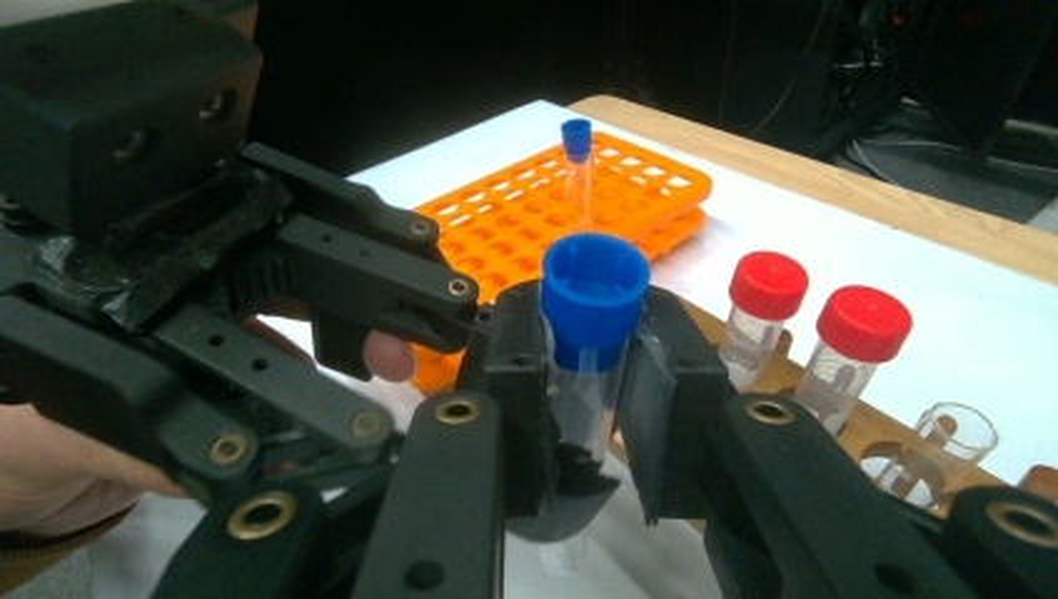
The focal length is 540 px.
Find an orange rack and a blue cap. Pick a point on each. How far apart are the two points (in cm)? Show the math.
Orange rack: at (500, 218), depth ≈ 35.7 cm
Blue cap: at (597, 268), depth ≈ 7.8 cm
Gap in the image plane ≈ 5.7 cm
Depth gap = 35.7 - 7.8 = 27.9 cm
Total distance = √(gap in the image plane² + depth gap²) = √(5.7² + 27.9²) = 28.5 cm
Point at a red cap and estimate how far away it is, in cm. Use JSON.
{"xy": [769, 280], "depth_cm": 15.6}
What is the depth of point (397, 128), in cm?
121.0
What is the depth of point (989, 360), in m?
0.29
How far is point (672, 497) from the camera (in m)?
0.08
